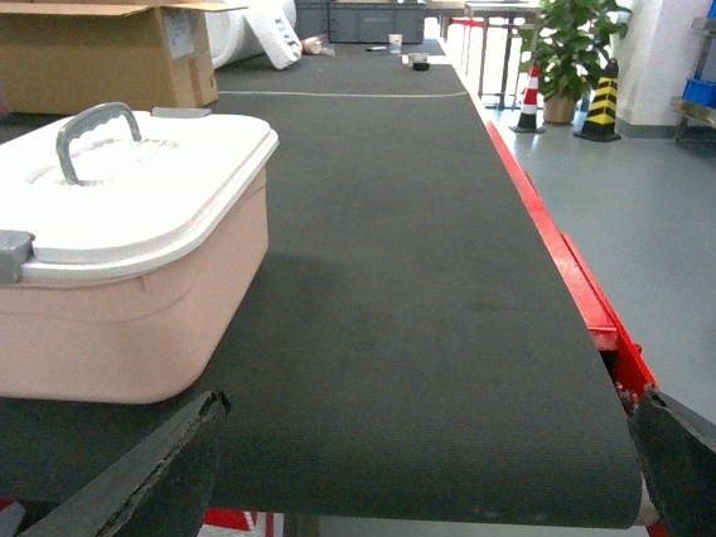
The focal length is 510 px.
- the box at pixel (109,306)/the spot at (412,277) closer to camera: The box at pixel (109,306)
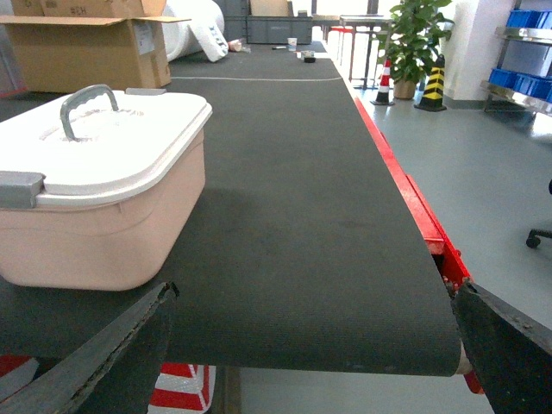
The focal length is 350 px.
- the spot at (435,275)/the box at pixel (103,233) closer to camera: The box at pixel (103,233)
